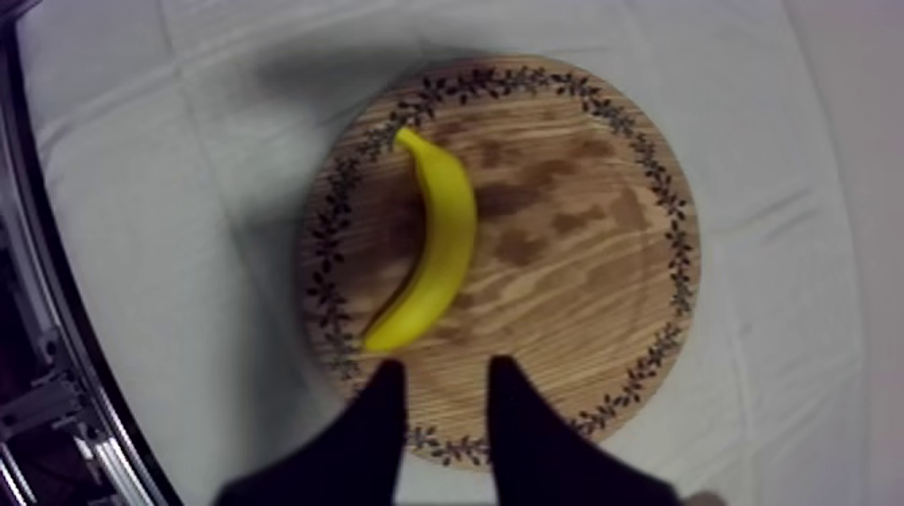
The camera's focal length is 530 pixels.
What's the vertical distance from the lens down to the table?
35.6 cm
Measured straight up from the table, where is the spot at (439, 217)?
2.8 cm
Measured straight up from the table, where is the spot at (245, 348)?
0.0 cm
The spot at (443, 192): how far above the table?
2.7 cm
